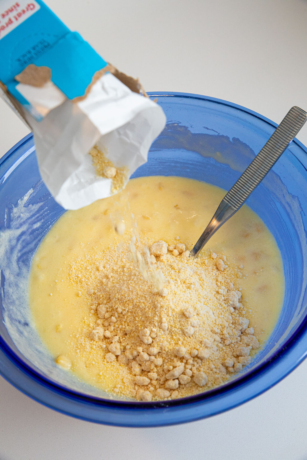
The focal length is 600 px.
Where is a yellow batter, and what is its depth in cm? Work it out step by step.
Location: (156, 224)
Edge pixels: (29, 288), (269, 231)
Size in the image = √((269 − 29)² + (288 − 231)²) = 247 px
Real size ≈ 19.3 cm
Depth = focal length × real size ÷ size in the image = 600 × 19.3 ÷ 247 = 46.9 cm
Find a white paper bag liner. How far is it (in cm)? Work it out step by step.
Location: (89, 128)
Edge pixels: (44, 181), (147, 98)
Size in the image = √((147 − 44)² + (181 − 98)²) = 132 px
Real size ≈ 7.4 cm
Depth = focal length × real size ÷ size in the image = 600 × 7.4 ÷ 132 = 33.6 cm
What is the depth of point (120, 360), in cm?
39.7
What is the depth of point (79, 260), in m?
0.460
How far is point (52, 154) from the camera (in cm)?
33.3
